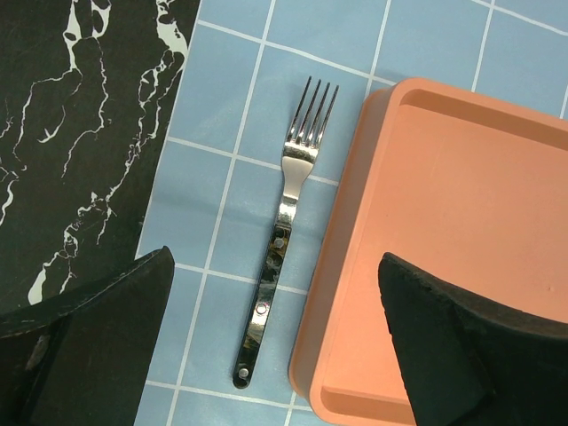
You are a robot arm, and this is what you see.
From the lens, the marble located at (91, 68) is about 22 centimeters away.
The arm's lateral step to align the jaws with the tray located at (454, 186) is 13 centimeters right.
Only counting the approach direction, the fork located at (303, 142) is forward of the fingertip plane by 11 centimeters.
The axial distance from the jaws to the tray is 10 centimeters.
